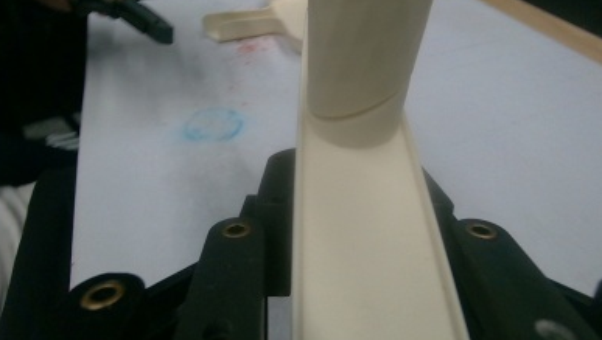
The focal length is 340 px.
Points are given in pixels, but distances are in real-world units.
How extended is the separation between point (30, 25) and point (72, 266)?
0.333 m

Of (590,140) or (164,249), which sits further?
(590,140)

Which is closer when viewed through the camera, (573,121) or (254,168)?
(254,168)

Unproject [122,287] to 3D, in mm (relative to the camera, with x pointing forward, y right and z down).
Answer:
(62, -32, 21)

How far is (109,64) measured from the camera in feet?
1.171

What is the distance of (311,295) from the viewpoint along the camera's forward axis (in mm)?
66

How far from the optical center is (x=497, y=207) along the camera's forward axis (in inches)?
8.76

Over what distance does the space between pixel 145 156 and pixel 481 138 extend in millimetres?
266

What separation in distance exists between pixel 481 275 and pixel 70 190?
0.331m

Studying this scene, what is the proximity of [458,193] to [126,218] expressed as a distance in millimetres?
224

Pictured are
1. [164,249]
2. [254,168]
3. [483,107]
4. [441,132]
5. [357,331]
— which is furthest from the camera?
[483,107]

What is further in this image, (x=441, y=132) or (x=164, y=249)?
(x=441, y=132)

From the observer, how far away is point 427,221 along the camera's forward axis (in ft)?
0.246

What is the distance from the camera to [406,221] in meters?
0.076

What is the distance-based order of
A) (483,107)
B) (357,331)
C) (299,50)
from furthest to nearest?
(299,50)
(483,107)
(357,331)

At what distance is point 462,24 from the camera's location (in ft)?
1.326

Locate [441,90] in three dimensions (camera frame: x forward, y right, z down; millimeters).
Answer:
(313, 132, -75)

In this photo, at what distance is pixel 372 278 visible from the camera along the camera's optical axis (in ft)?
0.221

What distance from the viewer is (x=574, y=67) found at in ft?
1.098

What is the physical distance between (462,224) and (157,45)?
0.393m

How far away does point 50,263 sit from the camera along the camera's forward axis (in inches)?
9.38

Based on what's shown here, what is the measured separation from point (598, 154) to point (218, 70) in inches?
13.33

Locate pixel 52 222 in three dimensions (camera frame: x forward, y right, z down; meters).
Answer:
(0.266, -0.192, 0.041)
